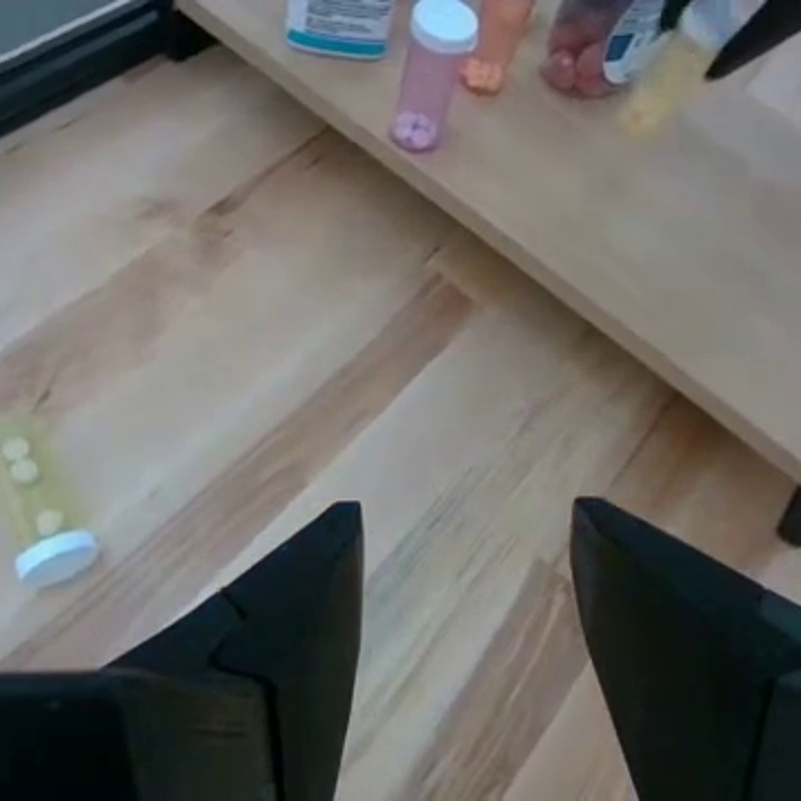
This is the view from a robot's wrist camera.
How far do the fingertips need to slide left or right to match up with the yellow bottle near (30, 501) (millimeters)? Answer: Roughly 150 millimeters left for the yellow bottle near (30, 501).
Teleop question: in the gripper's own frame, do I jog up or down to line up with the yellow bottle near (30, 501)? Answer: To aim directly at the yellow bottle near (30, 501), the end effector must shift, in its own frame, down.
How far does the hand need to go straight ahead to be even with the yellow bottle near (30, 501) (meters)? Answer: I'd say 0.144 meters.
